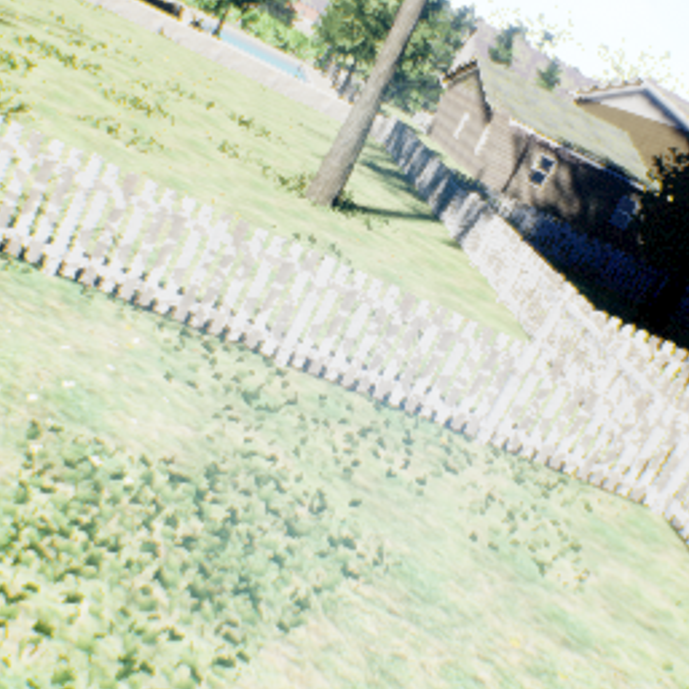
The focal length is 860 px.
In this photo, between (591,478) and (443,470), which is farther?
(591,478)

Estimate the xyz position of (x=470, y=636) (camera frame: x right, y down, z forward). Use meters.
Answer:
(0.94, 2.08, 6.48)

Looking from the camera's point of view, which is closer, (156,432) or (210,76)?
(156,432)

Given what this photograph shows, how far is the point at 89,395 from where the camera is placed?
23.2 ft

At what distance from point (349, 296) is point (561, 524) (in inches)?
126

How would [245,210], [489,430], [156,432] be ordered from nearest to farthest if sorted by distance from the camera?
1. [156,432]
2. [489,430]
3. [245,210]

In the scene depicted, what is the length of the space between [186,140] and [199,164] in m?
1.75

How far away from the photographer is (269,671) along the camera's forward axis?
17.3ft

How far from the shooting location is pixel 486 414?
32.5 ft

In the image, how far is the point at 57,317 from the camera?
803 centimetres

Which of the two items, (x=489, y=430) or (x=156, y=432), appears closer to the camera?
(x=156, y=432)

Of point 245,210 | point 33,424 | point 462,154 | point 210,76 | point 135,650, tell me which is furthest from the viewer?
point 462,154

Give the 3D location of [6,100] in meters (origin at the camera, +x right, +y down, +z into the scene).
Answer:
(-5.37, -3.97, 13.76)

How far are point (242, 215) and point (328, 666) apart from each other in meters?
9.83

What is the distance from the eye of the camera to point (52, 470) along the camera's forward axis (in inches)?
237

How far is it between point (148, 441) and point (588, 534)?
474 centimetres

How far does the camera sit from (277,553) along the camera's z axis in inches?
243

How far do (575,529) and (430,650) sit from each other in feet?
11.2

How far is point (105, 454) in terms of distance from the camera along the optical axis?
6449mm

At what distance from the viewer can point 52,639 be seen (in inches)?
188

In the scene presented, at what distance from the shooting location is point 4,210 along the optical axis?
8461 mm

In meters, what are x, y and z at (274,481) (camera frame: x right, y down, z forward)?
(-0.54, 1.05, 7.15)

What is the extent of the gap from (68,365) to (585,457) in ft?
22.2
